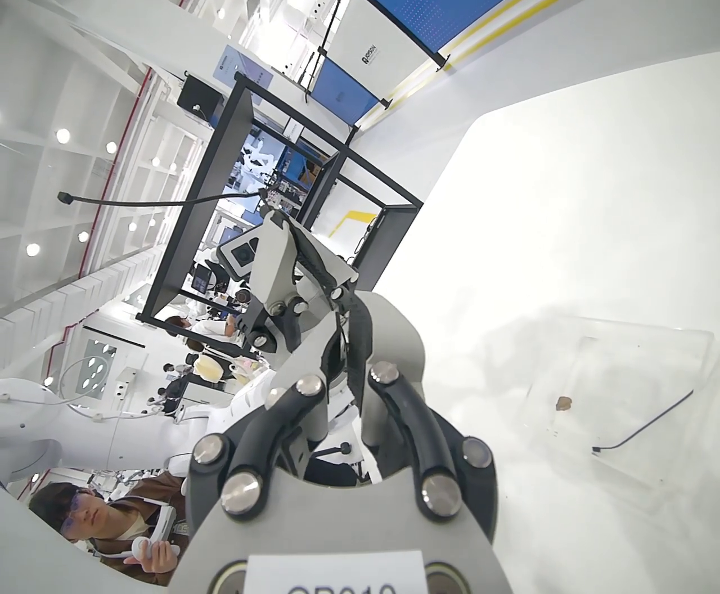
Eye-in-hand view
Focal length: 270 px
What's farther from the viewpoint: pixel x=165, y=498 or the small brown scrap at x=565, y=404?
pixel x=165, y=498
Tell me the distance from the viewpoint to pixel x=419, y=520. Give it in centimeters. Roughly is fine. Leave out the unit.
5
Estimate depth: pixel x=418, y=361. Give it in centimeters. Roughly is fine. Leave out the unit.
9
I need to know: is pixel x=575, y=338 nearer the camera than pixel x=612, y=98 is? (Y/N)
Y
